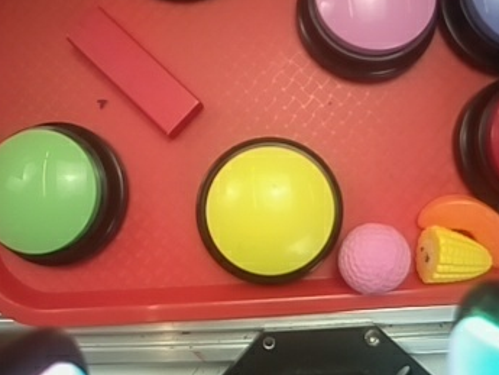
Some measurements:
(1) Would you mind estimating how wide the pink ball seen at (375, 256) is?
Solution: roughly 4.3 cm
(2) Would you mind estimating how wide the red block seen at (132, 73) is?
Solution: roughly 3.0 cm
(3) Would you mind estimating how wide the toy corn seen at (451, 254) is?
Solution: roughly 3.0 cm
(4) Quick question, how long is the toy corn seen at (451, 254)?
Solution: roughly 4.4 cm
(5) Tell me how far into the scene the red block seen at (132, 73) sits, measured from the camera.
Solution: roughly 29.9 cm
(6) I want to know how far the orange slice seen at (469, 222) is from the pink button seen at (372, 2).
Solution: roughly 14.4 cm
